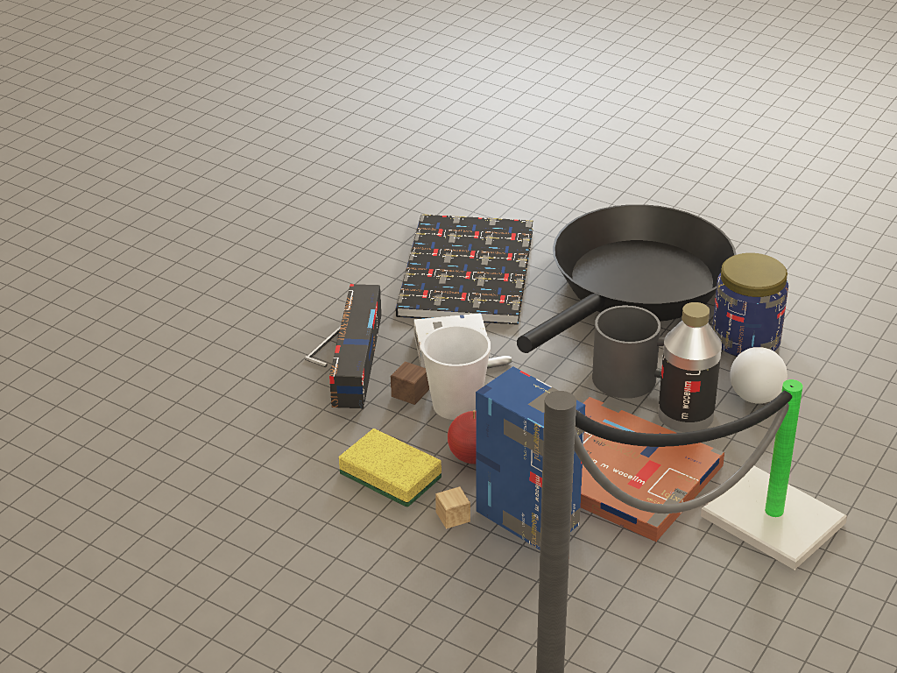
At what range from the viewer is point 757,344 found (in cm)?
192.1

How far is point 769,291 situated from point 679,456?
258 mm

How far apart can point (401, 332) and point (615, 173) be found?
1.647 feet

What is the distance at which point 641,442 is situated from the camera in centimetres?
138.7

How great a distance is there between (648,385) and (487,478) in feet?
0.982

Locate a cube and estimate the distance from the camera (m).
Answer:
(409, 383), 1.856 m

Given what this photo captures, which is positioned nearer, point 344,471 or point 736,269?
point 344,471

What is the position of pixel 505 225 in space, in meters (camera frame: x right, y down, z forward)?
(0.079, -0.153, 2.171)

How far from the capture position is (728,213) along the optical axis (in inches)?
87.32

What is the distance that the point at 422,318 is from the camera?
2017 millimetres

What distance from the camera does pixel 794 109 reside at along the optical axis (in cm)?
247.0

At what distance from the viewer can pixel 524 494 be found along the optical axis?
1642 mm

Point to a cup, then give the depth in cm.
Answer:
(455, 367), 178.9 cm

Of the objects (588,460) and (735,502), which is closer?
(588,460)

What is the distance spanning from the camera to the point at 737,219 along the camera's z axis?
2.204m

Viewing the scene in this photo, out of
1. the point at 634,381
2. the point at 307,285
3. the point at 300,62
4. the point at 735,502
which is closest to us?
the point at 735,502

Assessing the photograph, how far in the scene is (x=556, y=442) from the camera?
1.275 meters

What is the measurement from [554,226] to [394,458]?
1.866ft

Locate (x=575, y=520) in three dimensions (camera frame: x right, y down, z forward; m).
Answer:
(0.136, 0.197, 1.686)
